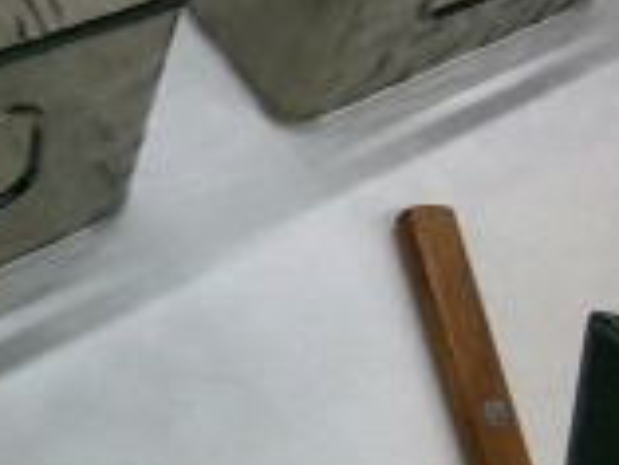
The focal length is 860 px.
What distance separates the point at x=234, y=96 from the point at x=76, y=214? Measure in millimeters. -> 72 mm.
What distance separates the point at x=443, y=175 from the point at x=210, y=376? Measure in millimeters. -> 101 mm.
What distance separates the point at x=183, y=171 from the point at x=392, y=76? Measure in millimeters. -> 73 mm.
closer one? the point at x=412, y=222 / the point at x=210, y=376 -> The point at x=210, y=376.
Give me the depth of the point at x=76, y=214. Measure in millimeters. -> 204 mm.
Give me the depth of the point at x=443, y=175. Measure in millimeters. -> 265 mm.
